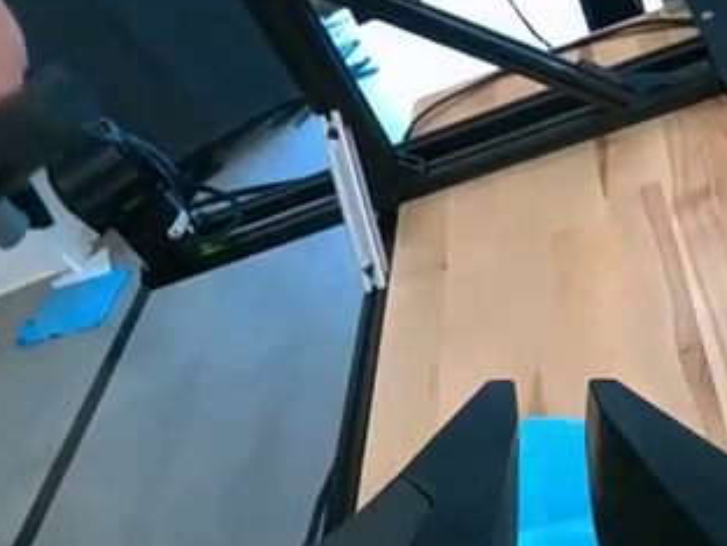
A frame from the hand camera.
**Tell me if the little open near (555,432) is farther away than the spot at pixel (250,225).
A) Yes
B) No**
B

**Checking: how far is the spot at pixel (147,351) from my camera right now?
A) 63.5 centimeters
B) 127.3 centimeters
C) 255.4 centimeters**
C

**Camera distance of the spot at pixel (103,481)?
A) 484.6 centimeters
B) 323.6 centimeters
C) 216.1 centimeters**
C

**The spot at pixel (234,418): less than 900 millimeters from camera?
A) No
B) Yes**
A

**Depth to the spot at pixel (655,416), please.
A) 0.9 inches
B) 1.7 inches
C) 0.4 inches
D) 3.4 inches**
D

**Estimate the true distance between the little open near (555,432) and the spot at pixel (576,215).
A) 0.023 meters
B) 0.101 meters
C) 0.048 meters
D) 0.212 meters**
D

